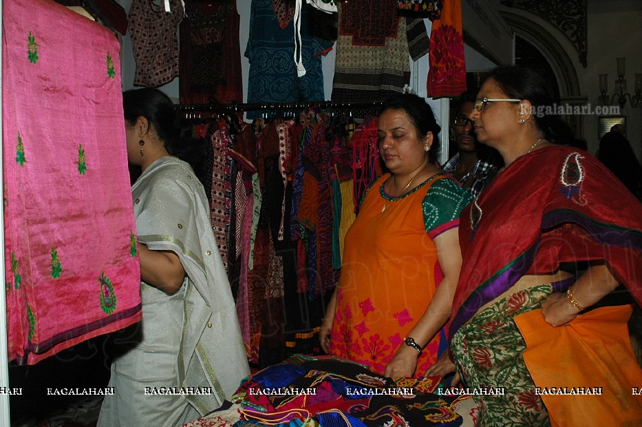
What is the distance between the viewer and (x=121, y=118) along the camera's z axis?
4.26 ft

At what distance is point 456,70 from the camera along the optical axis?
10.4ft

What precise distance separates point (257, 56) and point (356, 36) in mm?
710

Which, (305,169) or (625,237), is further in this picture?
(305,169)

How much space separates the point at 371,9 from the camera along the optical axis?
3501mm

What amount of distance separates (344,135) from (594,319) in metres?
2.06

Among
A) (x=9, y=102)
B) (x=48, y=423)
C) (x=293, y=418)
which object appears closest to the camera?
(x=9, y=102)

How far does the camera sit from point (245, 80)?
3.82 metres

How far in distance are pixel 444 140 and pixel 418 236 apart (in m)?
1.57

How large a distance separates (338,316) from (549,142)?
1.08 m

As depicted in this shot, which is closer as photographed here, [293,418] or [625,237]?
[293,418]

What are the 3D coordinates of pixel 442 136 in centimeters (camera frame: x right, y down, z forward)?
(79, -50, 341)

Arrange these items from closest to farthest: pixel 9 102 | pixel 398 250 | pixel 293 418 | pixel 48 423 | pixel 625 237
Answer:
pixel 9 102 → pixel 293 418 → pixel 625 237 → pixel 398 250 → pixel 48 423

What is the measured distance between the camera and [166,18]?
3878 millimetres

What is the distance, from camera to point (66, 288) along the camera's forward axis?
110 cm

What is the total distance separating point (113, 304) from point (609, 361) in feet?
4.92

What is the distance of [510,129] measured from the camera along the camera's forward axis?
6.29 feet

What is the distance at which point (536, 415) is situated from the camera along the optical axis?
5.62 ft

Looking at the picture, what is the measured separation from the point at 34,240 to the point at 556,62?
9.06 m

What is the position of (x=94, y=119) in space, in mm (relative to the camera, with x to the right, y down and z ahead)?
(-519, -216, 1207)

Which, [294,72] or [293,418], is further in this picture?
[294,72]

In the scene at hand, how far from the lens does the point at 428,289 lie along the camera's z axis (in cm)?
204

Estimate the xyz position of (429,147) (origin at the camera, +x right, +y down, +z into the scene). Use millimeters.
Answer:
(466, -283, 2248)
